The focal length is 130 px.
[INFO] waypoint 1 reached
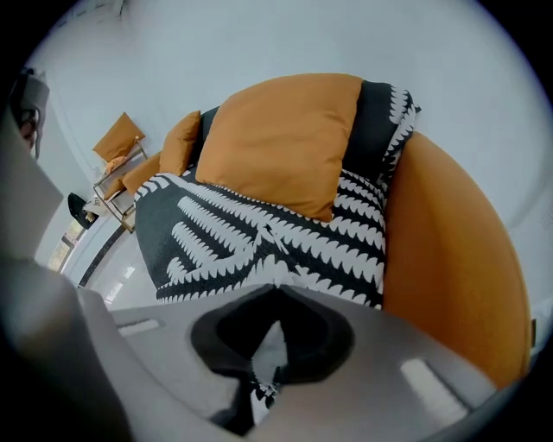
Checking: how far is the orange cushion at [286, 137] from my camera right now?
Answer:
Approx. 25.2 cm
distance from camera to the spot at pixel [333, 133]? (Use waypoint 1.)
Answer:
Approx. 22.3 cm
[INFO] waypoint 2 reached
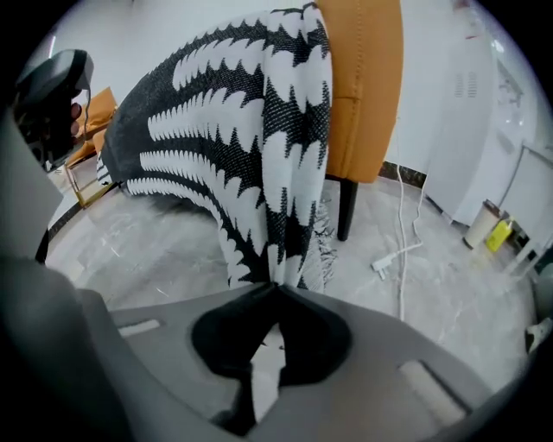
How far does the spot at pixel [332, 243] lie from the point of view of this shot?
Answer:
Approx. 27.3 cm
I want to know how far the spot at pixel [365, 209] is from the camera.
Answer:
Approx. 37.8 cm
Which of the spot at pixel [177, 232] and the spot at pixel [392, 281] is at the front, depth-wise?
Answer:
The spot at pixel [392, 281]
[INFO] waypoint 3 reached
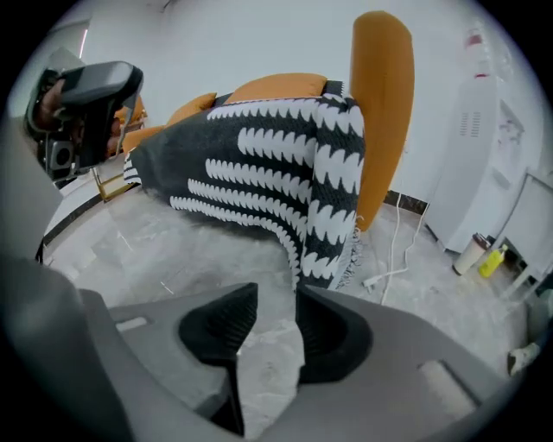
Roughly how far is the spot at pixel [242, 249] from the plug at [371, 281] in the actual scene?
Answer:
Approx. 37.6 cm
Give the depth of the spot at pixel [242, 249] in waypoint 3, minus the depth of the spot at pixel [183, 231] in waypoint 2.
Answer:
9.6 cm
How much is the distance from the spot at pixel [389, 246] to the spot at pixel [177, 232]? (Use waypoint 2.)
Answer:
Approx. 51.7 cm
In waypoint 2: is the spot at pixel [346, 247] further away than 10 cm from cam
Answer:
Yes
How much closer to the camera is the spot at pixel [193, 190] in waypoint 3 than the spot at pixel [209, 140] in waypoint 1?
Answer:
7.3 cm
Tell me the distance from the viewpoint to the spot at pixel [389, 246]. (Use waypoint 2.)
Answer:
Approx. 25.8 cm
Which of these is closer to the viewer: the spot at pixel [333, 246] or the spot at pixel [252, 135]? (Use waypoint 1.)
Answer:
The spot at pixel [333, 246]
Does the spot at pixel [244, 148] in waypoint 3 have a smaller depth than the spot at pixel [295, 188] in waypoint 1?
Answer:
Yes
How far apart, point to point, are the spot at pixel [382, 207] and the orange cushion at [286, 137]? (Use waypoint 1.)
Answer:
Approx. 29.9 cm
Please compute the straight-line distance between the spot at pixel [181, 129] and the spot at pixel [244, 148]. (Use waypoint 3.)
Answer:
Approx. 20.0 cm
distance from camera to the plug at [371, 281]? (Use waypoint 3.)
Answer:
Approx. 28.6 cm
